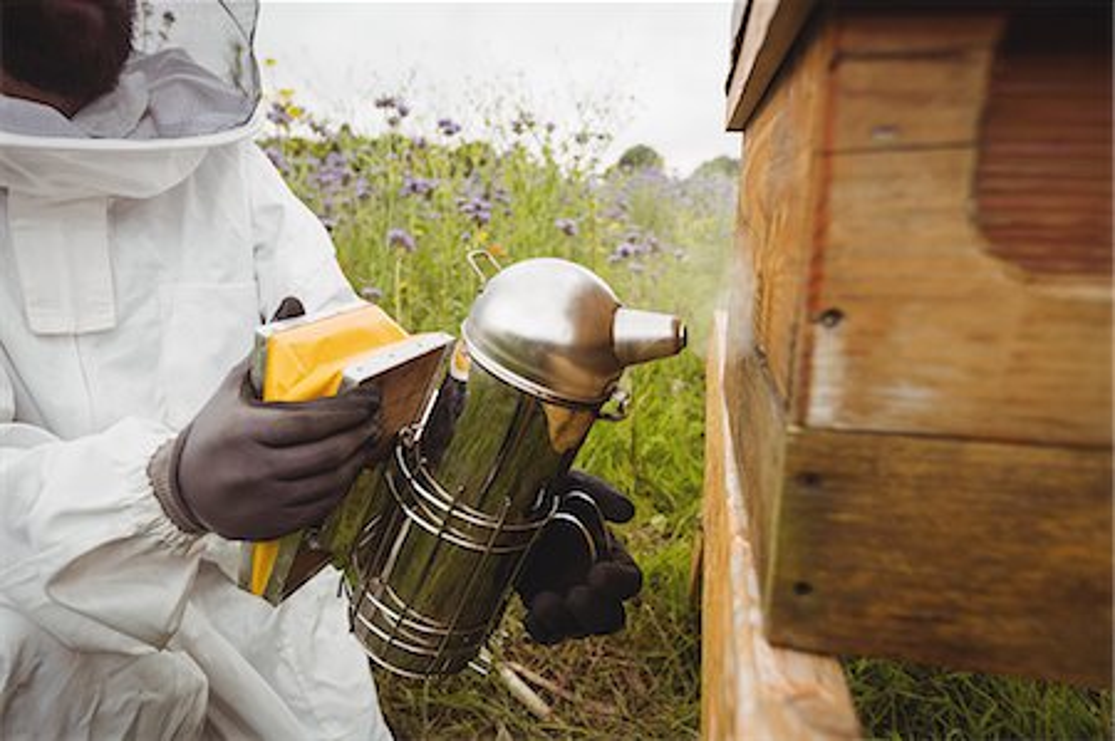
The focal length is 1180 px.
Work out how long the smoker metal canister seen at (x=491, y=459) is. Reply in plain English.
I make the smoker metal canister seen at (x=491, y=459) about 27.4 centimeters.

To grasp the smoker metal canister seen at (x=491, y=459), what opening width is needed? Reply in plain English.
My estimate is 9.6 centimeters.

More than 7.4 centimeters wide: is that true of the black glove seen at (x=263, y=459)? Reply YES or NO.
YES

